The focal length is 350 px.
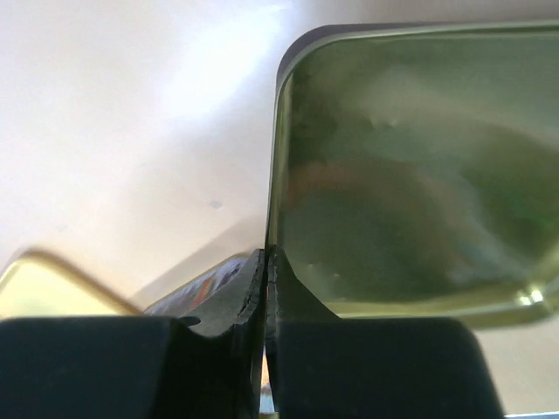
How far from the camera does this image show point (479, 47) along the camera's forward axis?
0.481ft

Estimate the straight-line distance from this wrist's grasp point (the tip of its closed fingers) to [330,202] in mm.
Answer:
53

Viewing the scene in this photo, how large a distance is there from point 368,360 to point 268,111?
0.165 meters

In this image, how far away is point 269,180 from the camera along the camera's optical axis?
210 mm

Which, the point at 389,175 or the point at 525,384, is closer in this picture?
the point at 389,175

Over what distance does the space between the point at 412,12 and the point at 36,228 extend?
1.039 ft

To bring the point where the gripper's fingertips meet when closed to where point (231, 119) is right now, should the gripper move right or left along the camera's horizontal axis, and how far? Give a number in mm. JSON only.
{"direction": "left", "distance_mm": 22}

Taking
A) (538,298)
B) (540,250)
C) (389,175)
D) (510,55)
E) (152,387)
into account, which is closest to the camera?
(152,387)

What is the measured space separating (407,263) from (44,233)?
29.1 centimetres

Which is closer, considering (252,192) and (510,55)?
(510,55)

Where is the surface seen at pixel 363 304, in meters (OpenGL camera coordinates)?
(0.053, -0.059, -0.220)

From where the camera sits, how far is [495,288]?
0.736 ft

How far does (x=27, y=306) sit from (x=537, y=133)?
0.488 meters

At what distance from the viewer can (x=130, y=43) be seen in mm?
173

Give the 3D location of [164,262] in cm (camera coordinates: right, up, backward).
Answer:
(-9.5, -4.1, -28.2)

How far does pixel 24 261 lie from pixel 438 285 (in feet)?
1.180

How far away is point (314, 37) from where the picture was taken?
0.503 feet

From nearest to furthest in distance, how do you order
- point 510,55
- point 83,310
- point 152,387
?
point 152,387 → point 510,55 → point 83,310

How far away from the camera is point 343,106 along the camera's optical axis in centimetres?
16.5

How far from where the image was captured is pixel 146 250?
0.911 feet

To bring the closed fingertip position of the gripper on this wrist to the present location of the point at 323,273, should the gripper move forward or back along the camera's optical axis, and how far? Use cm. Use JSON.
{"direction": "forward", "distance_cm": 5.6}

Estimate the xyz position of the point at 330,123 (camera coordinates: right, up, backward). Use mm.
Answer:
(24, 43, -167)

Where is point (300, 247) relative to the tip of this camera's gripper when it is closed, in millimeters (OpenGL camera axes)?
(16, -1, -44)

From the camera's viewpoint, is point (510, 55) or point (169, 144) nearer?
point (510, 55)

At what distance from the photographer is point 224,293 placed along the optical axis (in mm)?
94

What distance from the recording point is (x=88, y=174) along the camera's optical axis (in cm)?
23.7

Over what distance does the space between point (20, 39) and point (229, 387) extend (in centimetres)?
22.1
